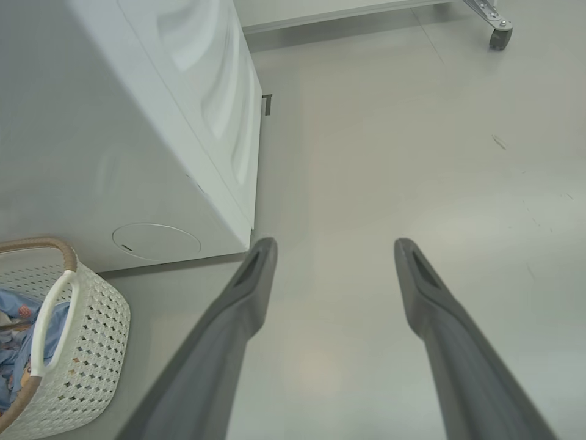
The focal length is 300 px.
Between the basket at column 92, row 330 and pixel column 371, row 424, the one more in the foreground is pixel column 371, row 424.
Going straight from the round cover at column 155, row 241 to the basket at column 92, row 330 covers 12.8 centimeters.
In camera coordinates, the round cover at column 155, row 241 has a depth of 41.1 centimeters.
The segment joining pixel column 175, row 96 and pixel column 371, row 424 has a length of 40.4 centimeters.
The difference in camera distance, pixel column 554, row 34 minus pixel column 264, row 344, is 27.4 centimeters.
In camera coordinates, pixel column 85, row 186 has a depth of 32.8 centimeters.
